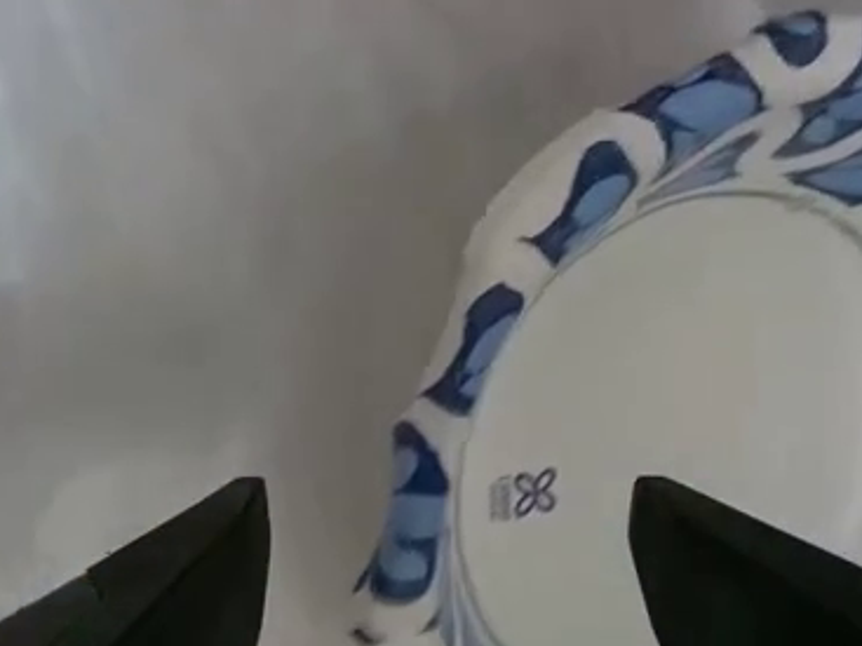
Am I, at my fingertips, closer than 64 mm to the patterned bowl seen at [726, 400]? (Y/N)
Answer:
N.
